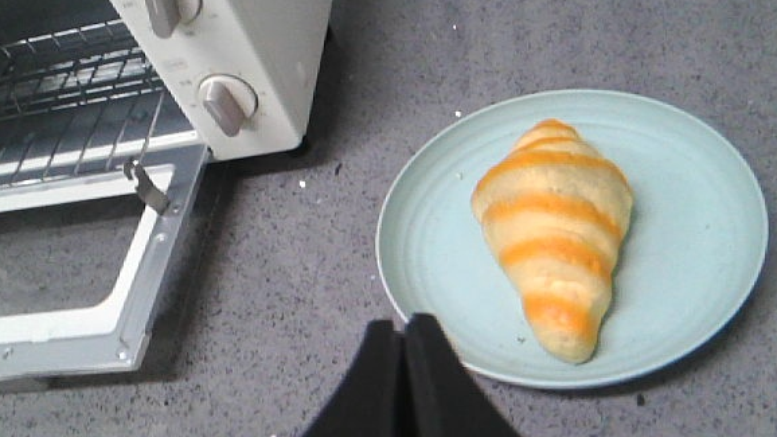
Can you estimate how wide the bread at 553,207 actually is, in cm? 7.4 centimetres
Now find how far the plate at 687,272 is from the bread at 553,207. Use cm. 7.5 centimetres
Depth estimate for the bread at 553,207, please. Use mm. 327 millimetres
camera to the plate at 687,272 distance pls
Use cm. 33.1 centimetres
